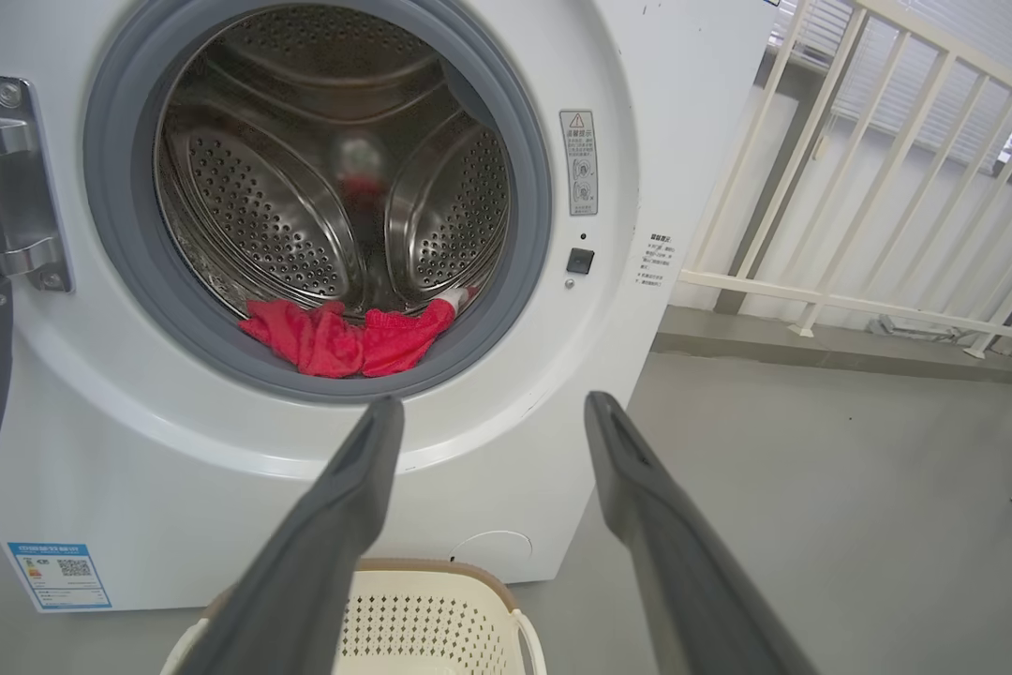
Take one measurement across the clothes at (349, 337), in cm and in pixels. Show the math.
Actual size ~ 16.7 cm
Opposite edges: (257, 340), (439, 336)
Size in the image = sqrt((439 - 257)**2 + (340 - 336)**2) = 182 px
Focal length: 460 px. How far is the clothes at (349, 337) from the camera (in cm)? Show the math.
Distance from the camera = focal length * actual size / size in the image = 460 * 16.7 / 182 = 42.2 cm
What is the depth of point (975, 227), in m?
1.70
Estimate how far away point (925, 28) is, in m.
1.23
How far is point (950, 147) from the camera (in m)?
1.47
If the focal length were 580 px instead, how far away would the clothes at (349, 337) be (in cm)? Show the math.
Distance from the camera = focal length * actual size / size in the image = 580 * 16.7 / 182 = 53.2 cm
